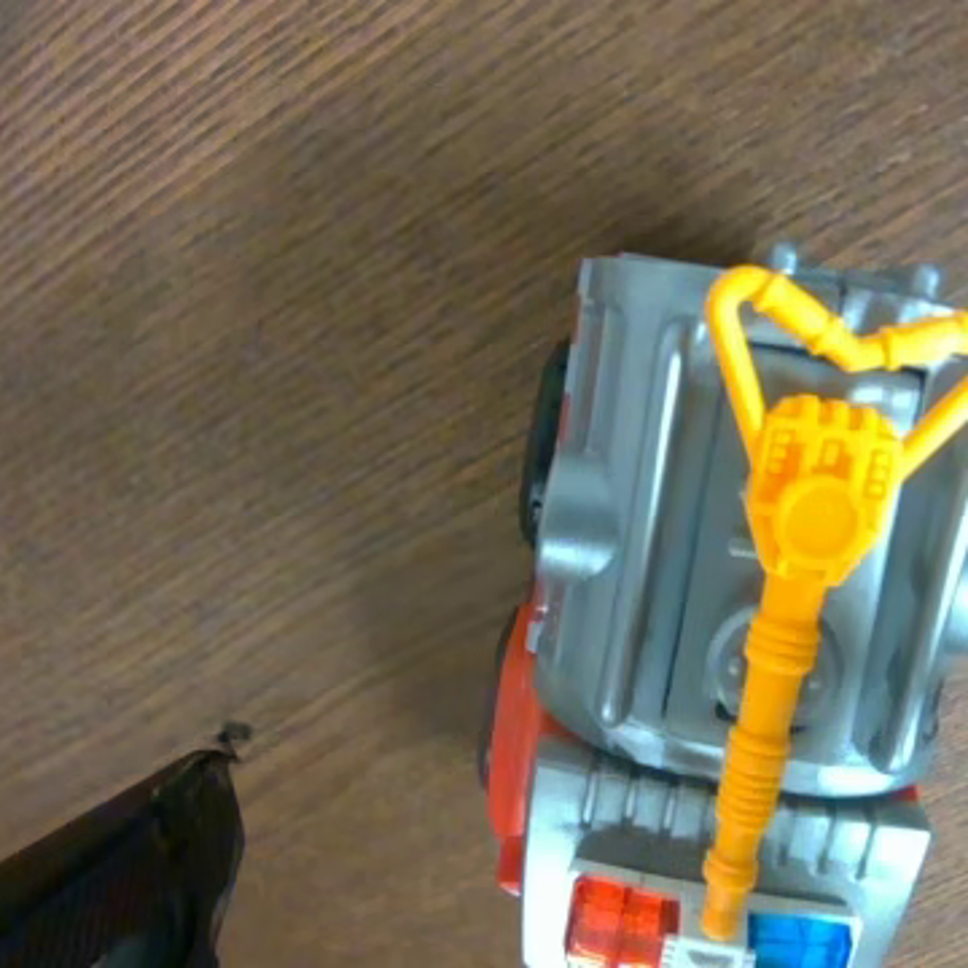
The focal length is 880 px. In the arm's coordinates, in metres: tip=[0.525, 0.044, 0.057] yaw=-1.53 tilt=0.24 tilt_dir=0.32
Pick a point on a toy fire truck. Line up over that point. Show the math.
Toy fire truck: at (697, 447)
Spot straight below the gripper: (620, 756)
Error right in the image: about 0.009 m
Error up in the image: about 0.038 m
Image right, in the arm's axes = (cos(yaw), sin(yaw)) = (cos(-1.53), sin(-1.53)) = (0.041, -0.999)
Image up, in the arm's axes = (-sin(yaw), cos(yaw)) = (0.999, 0.041)
Move = error right * image right + error up * image up = 0.009 * (0.041, -0.999) + 0.038 * (0.999, 0.041) = (0.038, -0.007) m
New position = tip + move = (0.525, 0.044) + (0.038, -0.007) = (0.563, 0.037) m
Distance to move = sqrt(0.038^2 + (-0.007)^2) = 0.039 m
Already lined up (within 0.02 m)? 0.039 >= 0.02, so no
